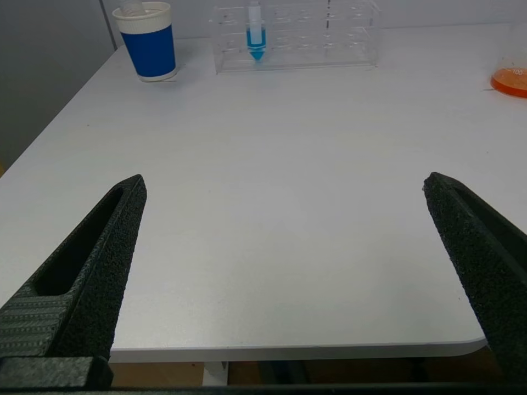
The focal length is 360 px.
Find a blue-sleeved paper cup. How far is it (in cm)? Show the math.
Pixel: (146, 29)
Edges: (127, 47), (172, 36)
Apparent span = √((172 - 127)² + (47 - 36)²) = 46 px
Real span ≈ 6.5 cm
Depth = focal length · real span / apparent span = 360 · 6.5 / 46 = 50.9 cm
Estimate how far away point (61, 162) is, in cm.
37.5
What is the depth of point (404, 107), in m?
0.423
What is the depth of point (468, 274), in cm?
9.6
